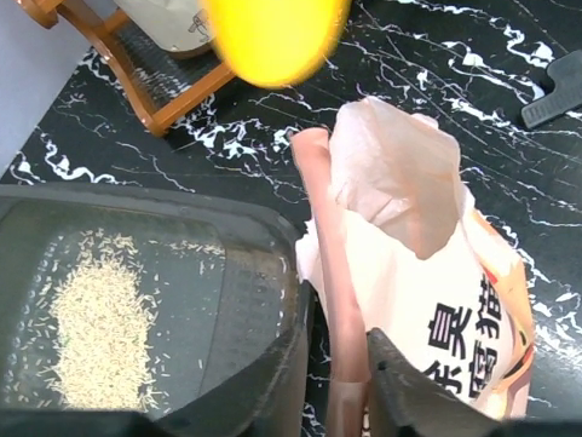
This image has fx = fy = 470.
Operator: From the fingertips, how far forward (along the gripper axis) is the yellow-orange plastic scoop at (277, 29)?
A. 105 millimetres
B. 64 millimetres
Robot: A
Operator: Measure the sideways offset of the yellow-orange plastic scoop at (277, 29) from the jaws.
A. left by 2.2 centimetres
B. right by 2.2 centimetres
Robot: A
